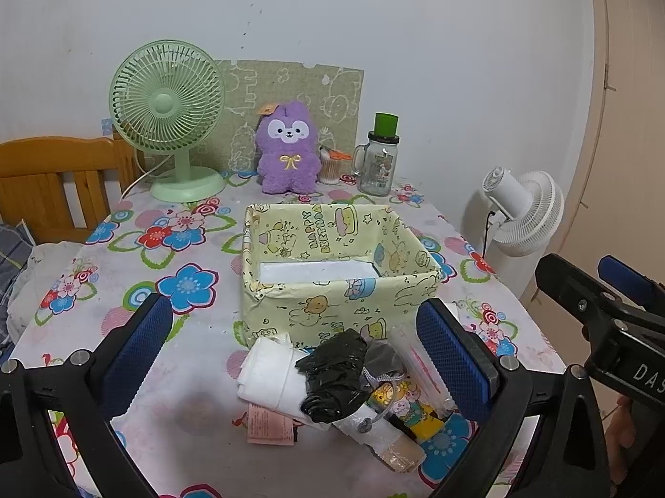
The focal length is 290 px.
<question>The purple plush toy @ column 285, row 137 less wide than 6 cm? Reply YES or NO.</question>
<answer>NO</answer>
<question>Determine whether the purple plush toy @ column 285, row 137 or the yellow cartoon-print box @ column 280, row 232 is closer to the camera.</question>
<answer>yellow cartoon-print box</answer>
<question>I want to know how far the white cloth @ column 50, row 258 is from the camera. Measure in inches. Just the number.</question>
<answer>19.5</answer>
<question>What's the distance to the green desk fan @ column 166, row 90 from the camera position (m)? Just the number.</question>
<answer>0.432</answer>
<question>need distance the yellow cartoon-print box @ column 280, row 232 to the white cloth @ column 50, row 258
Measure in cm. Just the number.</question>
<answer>55.7</answer>
